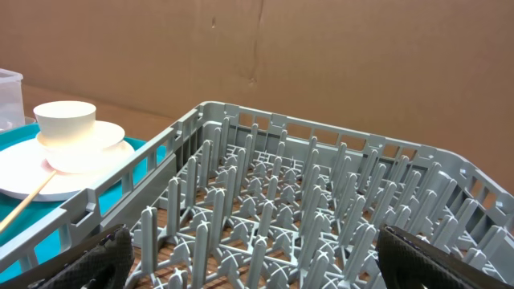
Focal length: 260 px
[INFO] required lateral move for the round white plate seen at <26, 168>: Left.
